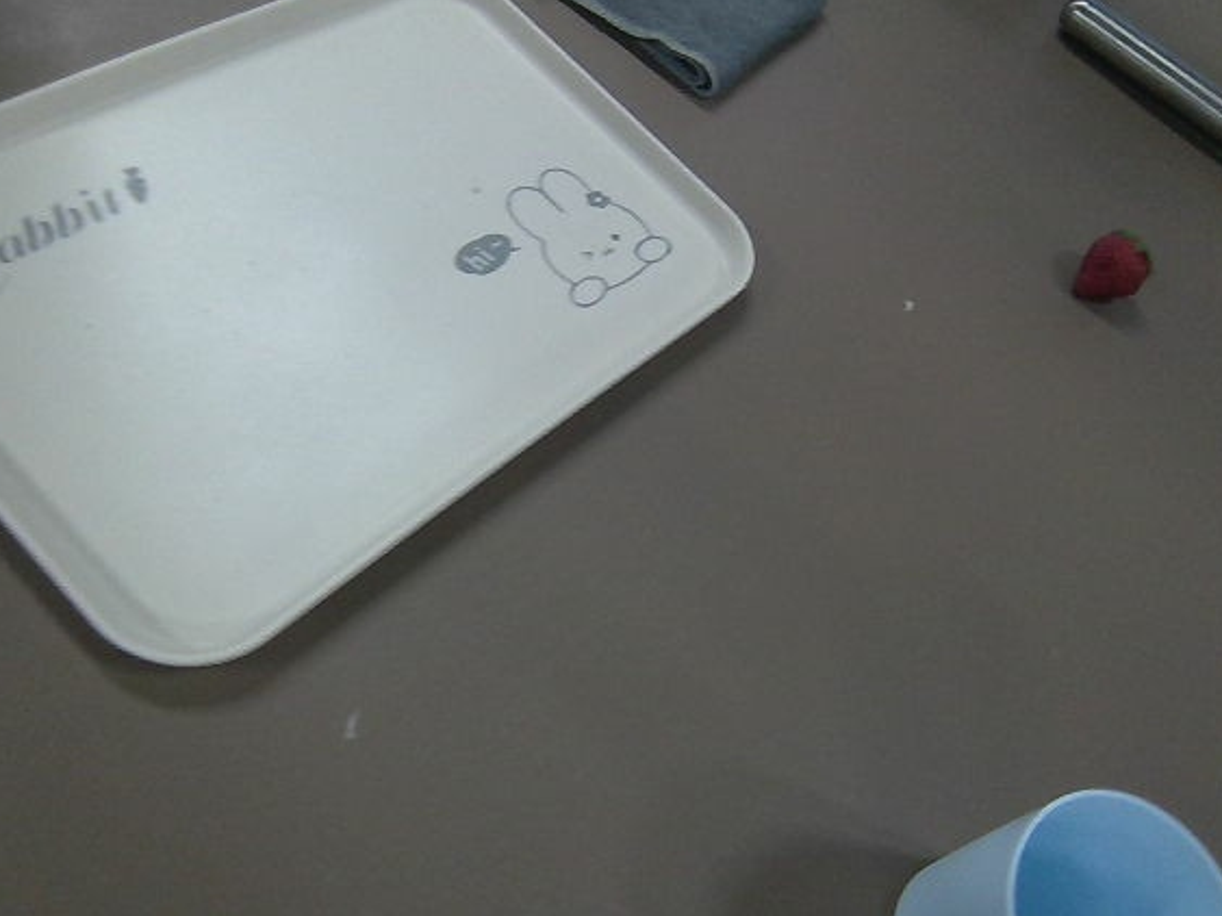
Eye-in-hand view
Find the true width of the strawberry at (1114, 270).
approximately 0.030 m

I want to know how far the strawberry at (1114, 270) is from the camera.
approximately 0.491 m

